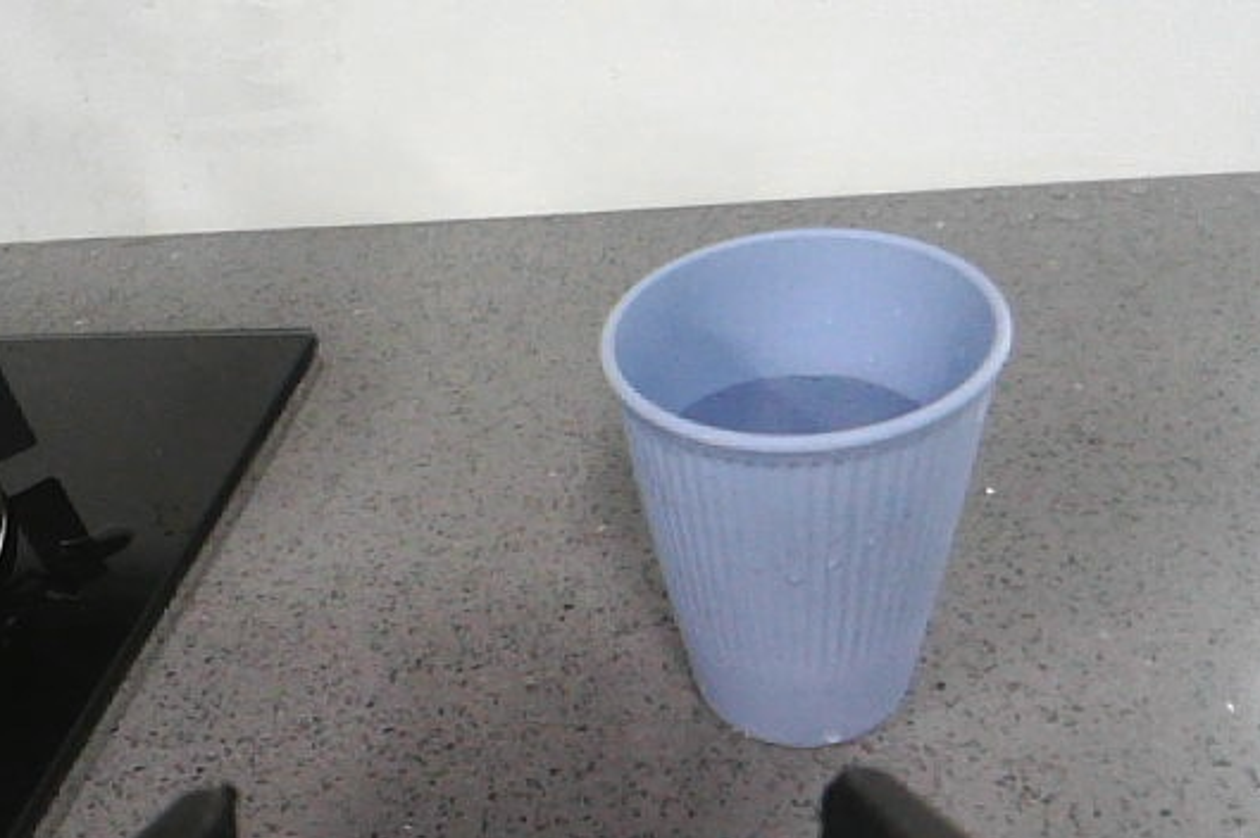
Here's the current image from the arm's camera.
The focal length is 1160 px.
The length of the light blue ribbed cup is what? ~11.7 centimetres
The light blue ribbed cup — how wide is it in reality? ~7.2 centimetres
